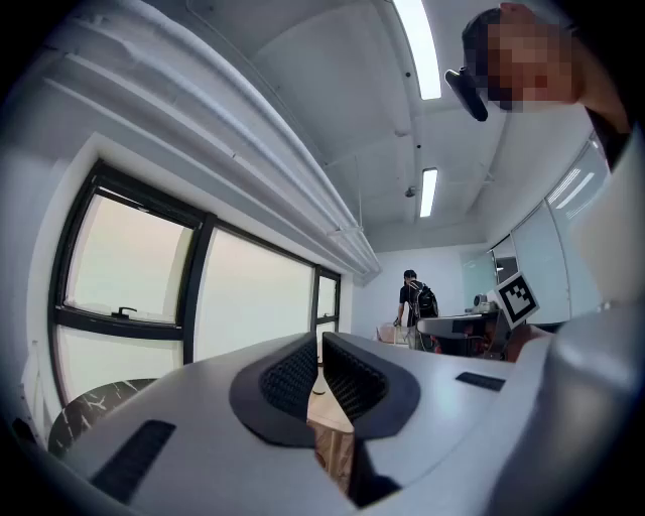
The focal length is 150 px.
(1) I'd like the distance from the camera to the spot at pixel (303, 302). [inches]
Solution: 82.5
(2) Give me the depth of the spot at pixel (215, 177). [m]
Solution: 0.813
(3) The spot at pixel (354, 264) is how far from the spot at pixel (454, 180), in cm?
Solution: 268.1
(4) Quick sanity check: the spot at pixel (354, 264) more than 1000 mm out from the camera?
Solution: yes
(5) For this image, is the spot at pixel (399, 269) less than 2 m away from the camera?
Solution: no
